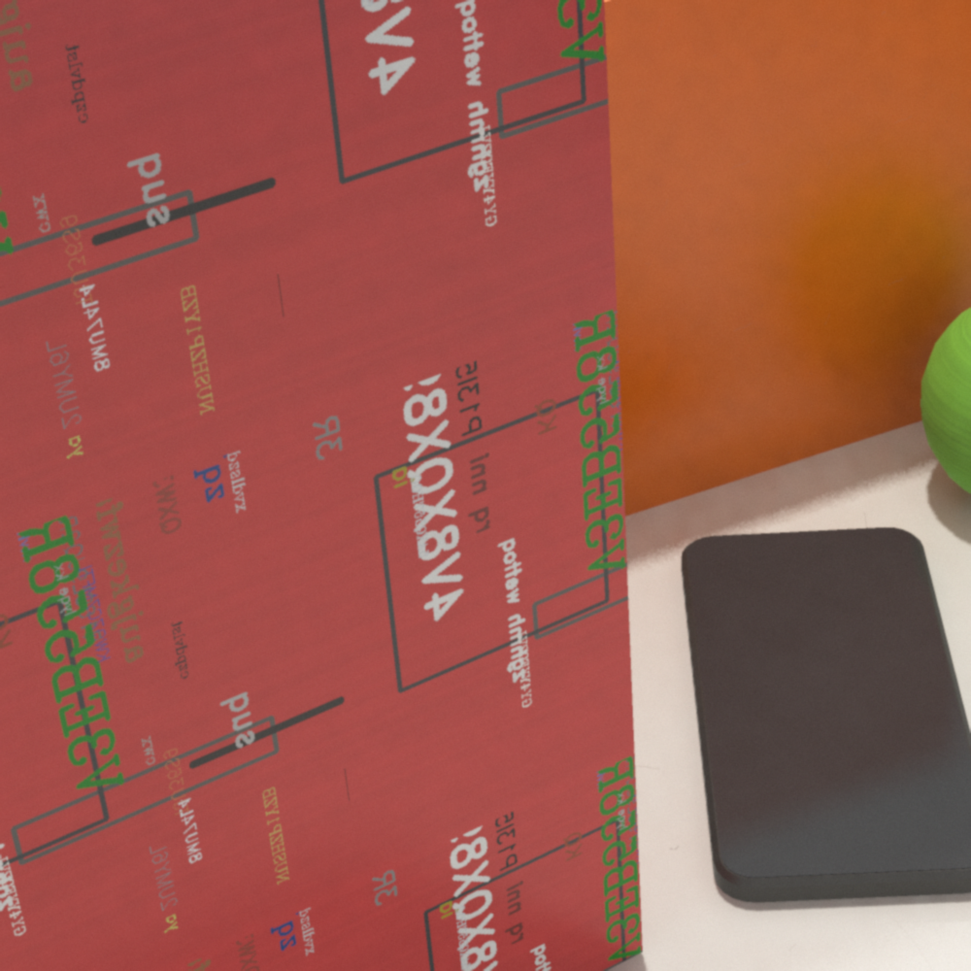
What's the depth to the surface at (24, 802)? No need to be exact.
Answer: 440 millimeters
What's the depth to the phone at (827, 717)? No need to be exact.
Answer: 621 millimeters
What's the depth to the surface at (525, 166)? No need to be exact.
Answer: 433 millimeters
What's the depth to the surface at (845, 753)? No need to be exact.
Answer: 609 millimeters
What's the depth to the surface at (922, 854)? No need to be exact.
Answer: 576 millimeters
